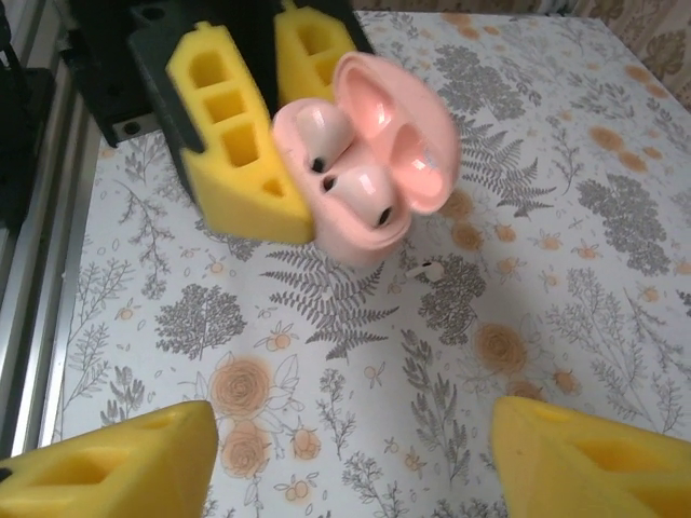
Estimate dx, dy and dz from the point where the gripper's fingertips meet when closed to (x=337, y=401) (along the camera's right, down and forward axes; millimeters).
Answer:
(-9, 62, 195)

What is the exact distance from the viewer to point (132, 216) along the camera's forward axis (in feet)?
1.150

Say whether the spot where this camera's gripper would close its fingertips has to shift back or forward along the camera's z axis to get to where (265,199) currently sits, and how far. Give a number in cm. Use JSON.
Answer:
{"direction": "forward", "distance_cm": 1.9}

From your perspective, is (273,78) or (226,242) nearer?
(273,78)

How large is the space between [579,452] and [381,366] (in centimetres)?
24.4

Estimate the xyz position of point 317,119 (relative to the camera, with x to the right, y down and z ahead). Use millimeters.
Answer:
(-8, -34, 104)

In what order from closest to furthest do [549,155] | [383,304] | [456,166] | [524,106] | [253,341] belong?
[456,166] < [253,341] < [383,304] < [549,155] < [524,106]

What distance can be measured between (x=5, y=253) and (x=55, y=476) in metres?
0.338

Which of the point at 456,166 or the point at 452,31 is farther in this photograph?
the point at 452,31

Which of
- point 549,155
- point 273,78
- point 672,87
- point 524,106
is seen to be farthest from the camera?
point 672,87

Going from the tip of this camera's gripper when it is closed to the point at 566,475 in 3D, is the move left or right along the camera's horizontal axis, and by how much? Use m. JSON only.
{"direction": "right", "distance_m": 0.032}

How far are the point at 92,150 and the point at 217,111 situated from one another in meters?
0.344

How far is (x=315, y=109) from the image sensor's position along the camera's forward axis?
10.4 centimetres

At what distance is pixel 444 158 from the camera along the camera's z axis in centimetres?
10.1

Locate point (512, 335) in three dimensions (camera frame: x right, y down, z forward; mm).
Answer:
(130, 61, 333)

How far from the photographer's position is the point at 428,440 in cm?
28.1

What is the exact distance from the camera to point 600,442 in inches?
2.78

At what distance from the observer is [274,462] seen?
262 mm

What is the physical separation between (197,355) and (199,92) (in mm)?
223

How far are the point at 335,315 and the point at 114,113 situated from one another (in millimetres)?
213

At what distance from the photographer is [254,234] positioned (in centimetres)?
12.9

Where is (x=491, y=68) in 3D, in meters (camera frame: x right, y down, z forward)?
(0.187, -0.248, 0.546)

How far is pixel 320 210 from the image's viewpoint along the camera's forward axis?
0.108 metres

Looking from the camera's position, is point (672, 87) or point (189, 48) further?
point (672, 87)

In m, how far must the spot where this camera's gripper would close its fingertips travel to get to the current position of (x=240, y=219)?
0.065

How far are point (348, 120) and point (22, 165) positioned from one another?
377 mm

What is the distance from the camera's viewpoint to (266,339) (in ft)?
1.004
